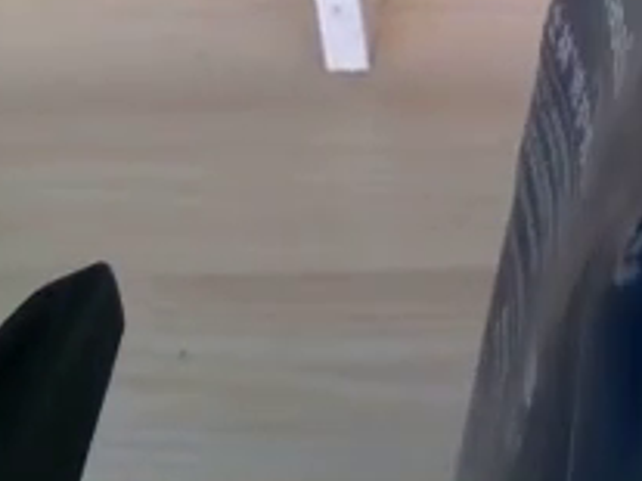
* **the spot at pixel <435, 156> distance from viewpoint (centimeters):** 37
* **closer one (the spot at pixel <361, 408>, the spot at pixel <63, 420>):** spot at pixel <63, 420>
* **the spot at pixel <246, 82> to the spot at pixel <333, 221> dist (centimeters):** 10
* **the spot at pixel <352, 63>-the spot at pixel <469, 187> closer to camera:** spot at pixel <469, 187>
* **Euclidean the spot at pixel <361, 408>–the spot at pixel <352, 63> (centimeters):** 17
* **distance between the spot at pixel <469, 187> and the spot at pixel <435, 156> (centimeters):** 2
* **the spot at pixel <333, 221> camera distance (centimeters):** 36
